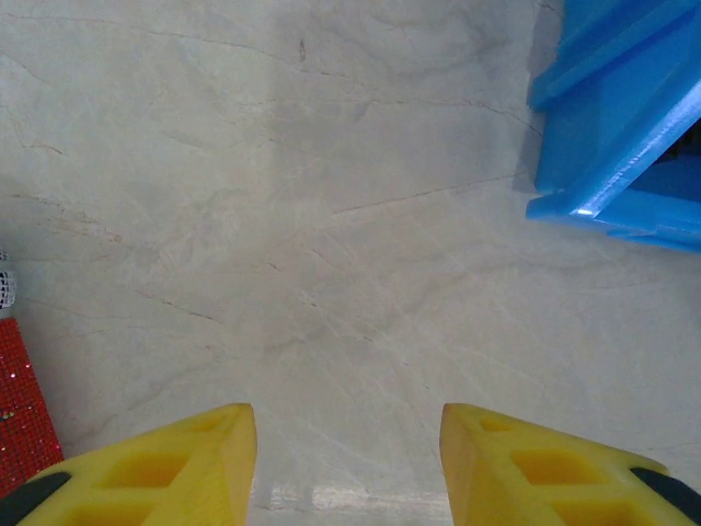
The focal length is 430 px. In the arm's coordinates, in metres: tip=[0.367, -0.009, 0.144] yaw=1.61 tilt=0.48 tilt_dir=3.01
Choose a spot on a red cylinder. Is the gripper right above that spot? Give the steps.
Red cylinder: at (22, 411)
Where the gripper would land: (323, 338)
Offset right in the image ≈ -0.131 m
Offset up in the image ≈ -0.026 m
Image right, in the arm's axes = (cos(yaw), sin(yaw)) = (cos(1.61), sin(1.61)) = (-0.039, 0.999)
Image up, in the arm's axes = (-sin(yaw), cos(yaw)) = (-0.999, -0.039)
Move = offset right · image right + offset up · image up = -0.131 · (-0.039, 0.999) + (-0.026) · (-0.999, -0.039) = (0.031, -0.130) m
Target = tip + move = (0.367, -0.009) + (0.031, -0.130) = (0.398, -0.139) m
Distance to move = √(0.031² + (-0.130)²) = 0.134 m
Lined up (within 0.02 m)? 0.134 ≥ 0.02, so no
